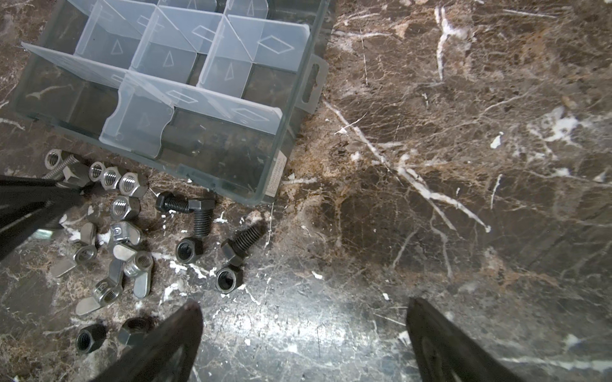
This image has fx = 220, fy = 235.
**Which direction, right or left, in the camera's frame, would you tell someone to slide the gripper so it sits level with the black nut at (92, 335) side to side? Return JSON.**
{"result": "left"}

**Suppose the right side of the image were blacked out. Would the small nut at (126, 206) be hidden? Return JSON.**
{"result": "no"}

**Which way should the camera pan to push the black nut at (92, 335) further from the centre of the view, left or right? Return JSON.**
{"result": "right"}

